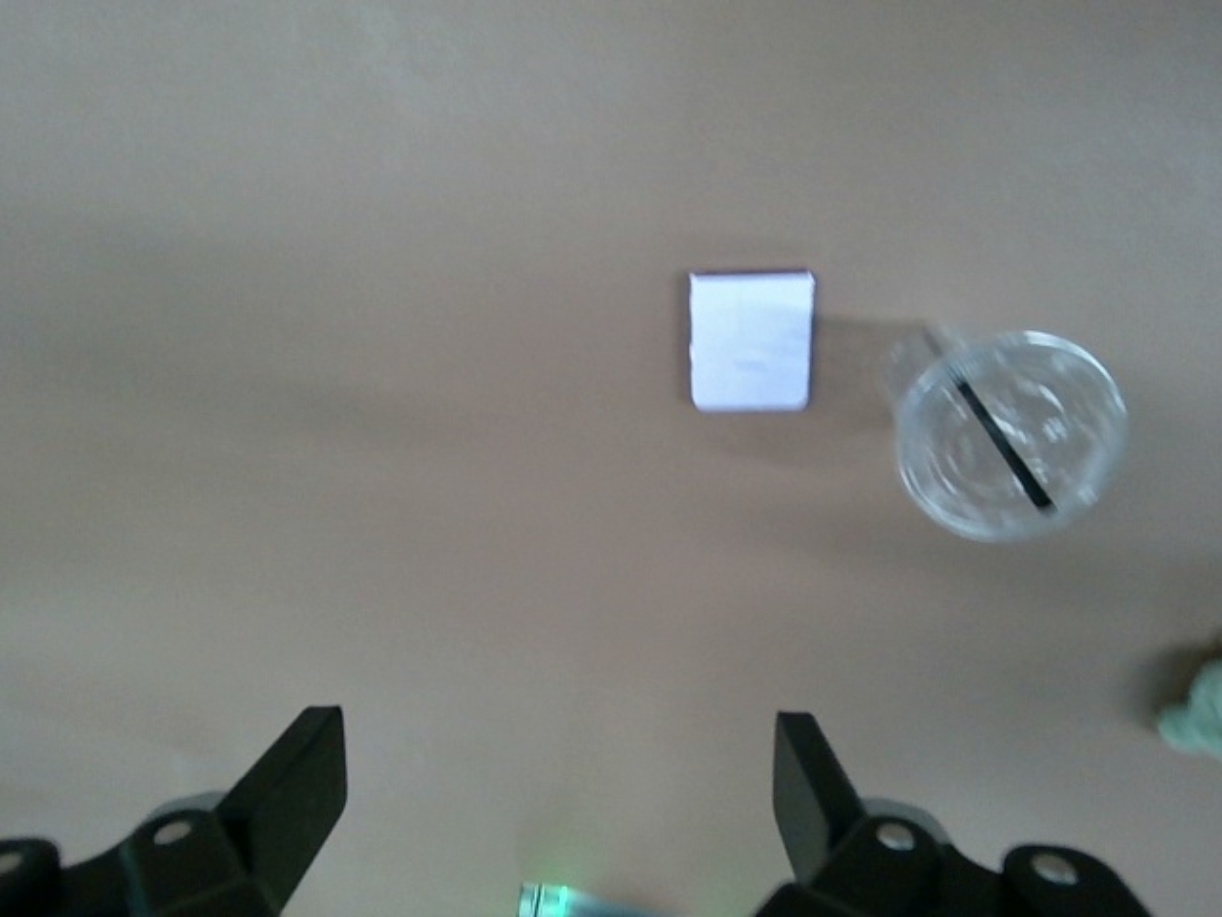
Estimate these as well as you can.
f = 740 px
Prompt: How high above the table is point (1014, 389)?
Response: 14.0 cm.

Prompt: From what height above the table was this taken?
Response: 48.2 cm.

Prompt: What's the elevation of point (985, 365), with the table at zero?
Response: 13.9 cm.

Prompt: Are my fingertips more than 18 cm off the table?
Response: Yep.

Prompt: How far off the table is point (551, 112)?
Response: 0.0 cm.

